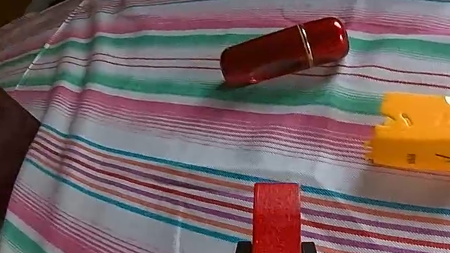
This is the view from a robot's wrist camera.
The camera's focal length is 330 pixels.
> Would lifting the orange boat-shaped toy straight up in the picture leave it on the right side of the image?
yes
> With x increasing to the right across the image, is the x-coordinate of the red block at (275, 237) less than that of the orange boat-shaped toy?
yes
